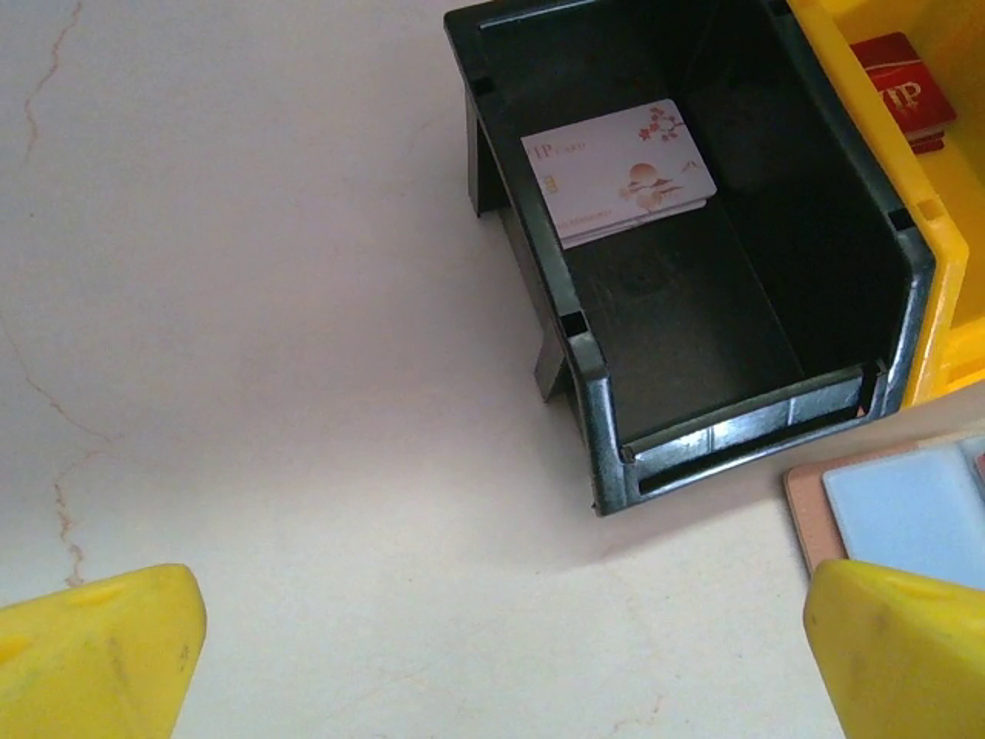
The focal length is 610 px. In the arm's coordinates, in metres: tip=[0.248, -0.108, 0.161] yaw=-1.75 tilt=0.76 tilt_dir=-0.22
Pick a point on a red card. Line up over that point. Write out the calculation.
Red card: pixel (921, 111)
Going straight down, the gripper lands at: (489, 576)
Error right in the picture ~ 0.204 m
Error up in the picture ~ 0.205 m
Picture right, in the arm's axes = (cos(yaw), sin(yaw)) = (cos(-1.75), sin(-1.75)) = (-0.178, -0.984)
Picture up, in the arm's axes = (-sin(yaw), cos(yaw)) = (0.984, -0.178)
Move = error right * picture right + error up * picture up = 0.204 * (-0.178, -0.984) + 0.205 * (0.984, -0.178) = (0.165, -0.237) m
Target = tip + move = (0.248, -0.108) + (0.165, -0.237) = (0.413, -0.345) m
Distance to move = sqrt(0.165**2 + (-0.237)**2) = 0.289 m
Lined up to begin with (within 0.02 m)? 0.289 >= 0.02, so no
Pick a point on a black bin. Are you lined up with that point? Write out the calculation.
Black bin: pixel (730, 331)
Going straight down, the gripper lands at: (489, 576)
Error right in the picture ~ 0.103 m
Error up in the picture ~ 0.099 m
Picture right, in the arm's axes = (cos(yaw), sin(yaw)) = (cos(-1.75), sin(-1.75)) = (-0.178, -0.984)
Picture up, in the arm's axes = (-sin(yaw), cos(yaw)) = (0.984, -0.178)
Move = error right * picture right + error up * picture up = 0.103 * (-0.178, -0.984) + 0.099 * (0.984, -0.178) = (0.079, -0.119) m
Target = tip + move = (0.248, -0.108) + (0.079, -0.119) = (0.327, -0.227) m
Distance to move = sqrt(0.079**2 + (-0.119)**2) = 0.143 m
Lined up (within 0.02 m)? 0.143 >= 0.02, so no
